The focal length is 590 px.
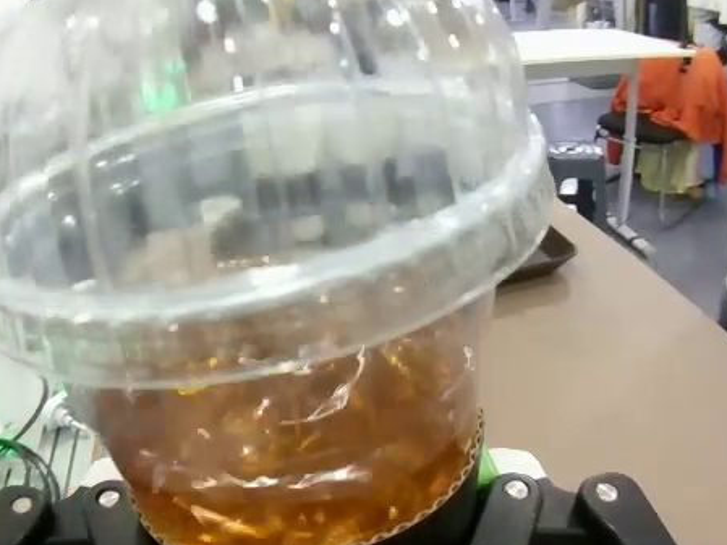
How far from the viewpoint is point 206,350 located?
64 mm

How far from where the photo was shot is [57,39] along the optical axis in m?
0.065

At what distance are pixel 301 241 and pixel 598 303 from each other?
22.28 inches

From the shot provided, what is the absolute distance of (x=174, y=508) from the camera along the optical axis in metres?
0.083

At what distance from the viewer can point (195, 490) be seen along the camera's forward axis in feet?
0.266

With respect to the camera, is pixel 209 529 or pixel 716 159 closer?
pixel 209 529

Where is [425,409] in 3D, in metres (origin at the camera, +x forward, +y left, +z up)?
(0.084, -0.009, -0.020)

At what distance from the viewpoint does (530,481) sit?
0.103m

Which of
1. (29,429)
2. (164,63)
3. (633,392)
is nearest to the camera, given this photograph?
(164,63)

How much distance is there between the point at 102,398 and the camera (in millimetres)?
74

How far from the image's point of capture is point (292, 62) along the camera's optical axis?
0.067 metres

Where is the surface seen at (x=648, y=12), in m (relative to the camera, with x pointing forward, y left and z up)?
(4.064, -2.362, 2.077)

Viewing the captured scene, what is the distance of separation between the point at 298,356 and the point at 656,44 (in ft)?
7.897

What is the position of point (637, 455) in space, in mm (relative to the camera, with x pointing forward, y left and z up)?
(399, -209, -140)

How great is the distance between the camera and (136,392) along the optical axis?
0.240 ft

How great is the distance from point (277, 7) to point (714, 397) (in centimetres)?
50.3

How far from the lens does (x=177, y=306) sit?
0.063 metres

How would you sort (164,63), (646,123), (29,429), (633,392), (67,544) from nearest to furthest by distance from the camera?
(164,63) → (67,544) → (633,392) → (29,429) → (646,123)

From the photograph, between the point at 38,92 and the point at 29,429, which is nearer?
the point at 38,92

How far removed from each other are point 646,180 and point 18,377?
2.935m

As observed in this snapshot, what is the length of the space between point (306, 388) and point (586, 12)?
612.8cm

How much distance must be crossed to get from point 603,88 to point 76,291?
527.5 cm

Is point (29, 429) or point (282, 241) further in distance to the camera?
point (29, 429)
